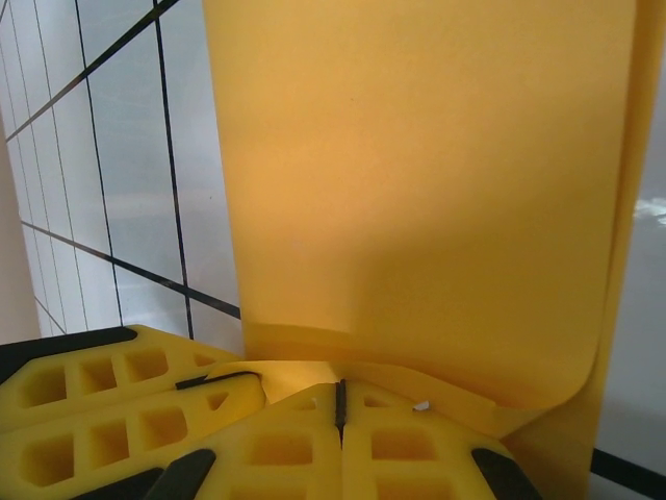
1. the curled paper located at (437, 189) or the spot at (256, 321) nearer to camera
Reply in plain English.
Between the curled paper located at (437, 189) and the spot at (256, 321), the one closer to the camera is the curled paper located at (437, 189).
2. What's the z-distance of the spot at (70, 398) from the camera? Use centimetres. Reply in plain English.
Looking through the camera, the spot at (70, 398) is about 10.0 centimetres away.
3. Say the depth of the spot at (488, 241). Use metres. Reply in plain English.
From the lens, the spot at (488, 241) is about 0.065 metres away.
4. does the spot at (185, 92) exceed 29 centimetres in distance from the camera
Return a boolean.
false
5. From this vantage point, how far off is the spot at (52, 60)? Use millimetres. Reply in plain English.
In this image, the depth of the spot at (52, 60) is roughly 264 millimetres.
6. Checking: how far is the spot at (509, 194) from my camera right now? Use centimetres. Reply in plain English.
The z-distance from the camera to the spot at (509, 194) is 6.2 centimetres.
